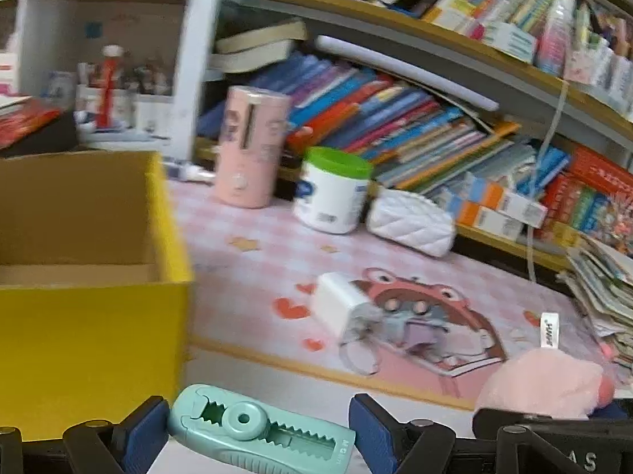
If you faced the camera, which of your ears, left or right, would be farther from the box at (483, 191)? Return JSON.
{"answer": "right"}
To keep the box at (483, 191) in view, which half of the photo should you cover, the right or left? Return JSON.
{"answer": "left"}
